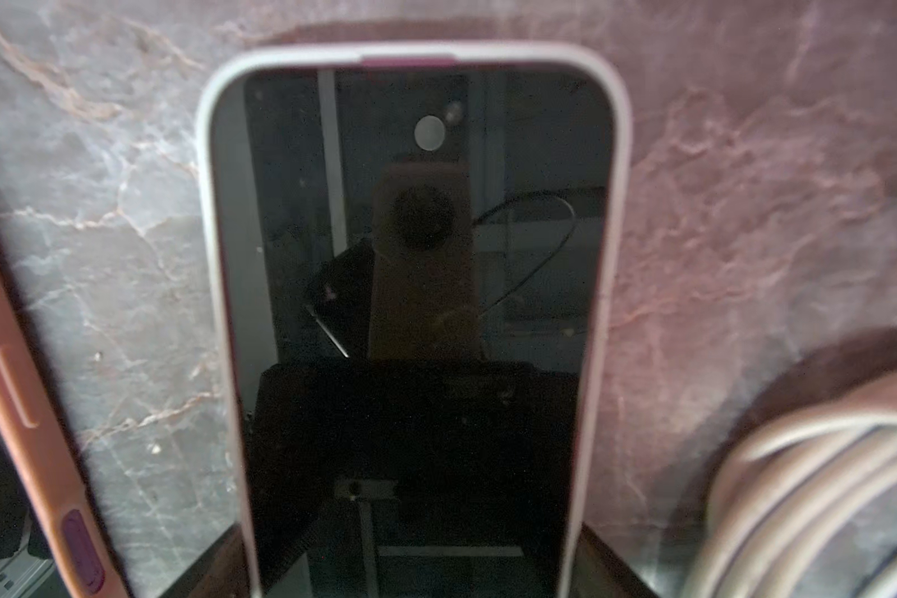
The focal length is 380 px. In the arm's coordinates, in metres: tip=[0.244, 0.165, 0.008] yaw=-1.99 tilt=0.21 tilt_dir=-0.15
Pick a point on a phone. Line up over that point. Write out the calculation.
Phone: at (349, 157)
Going straight down, the gripper lands at: (402, 546)
Gap right in the picture ≈ -0.011 m
Gap up in the picture ≈ 0.085 m
Picture right, in the arm's axes = (cos(yaw), sin(yaw)) = (cos(-1.99), sin(-1.99)) = (-0.407, -0.913)
Picture up, in the arm's axes = (-sin(yaw), cos(yaw)) = (0.913, -0.407)
Move = gap right × picture right + gap up × picture up = -0.011 × (-0.407, -0.913) + 0.085 × (0.913, -0.407) = (0.082, -0.025) m
Goal = tip + move = (0.244, 0.165) + (0.082, -0.025) = (0.326, 0.140) m
Length of the move = √(0.082² + (-0.025)²) = 0.086 m
Lined up before moving (within 0.02 m)? 0.086 ≥ 0.02, so no
